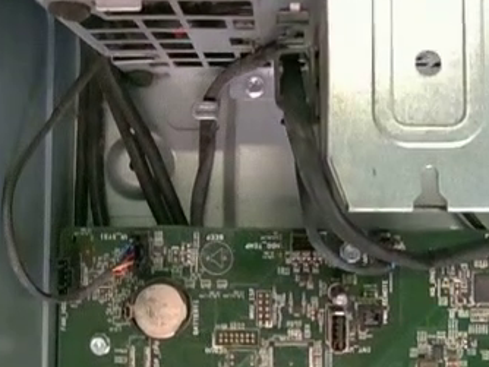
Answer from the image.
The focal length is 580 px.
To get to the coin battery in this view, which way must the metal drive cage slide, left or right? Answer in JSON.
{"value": "left"}
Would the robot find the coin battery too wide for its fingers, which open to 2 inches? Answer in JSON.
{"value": false}
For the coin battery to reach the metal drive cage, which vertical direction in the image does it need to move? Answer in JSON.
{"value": "up"}
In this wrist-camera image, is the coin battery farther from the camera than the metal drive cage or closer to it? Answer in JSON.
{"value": "farther"}
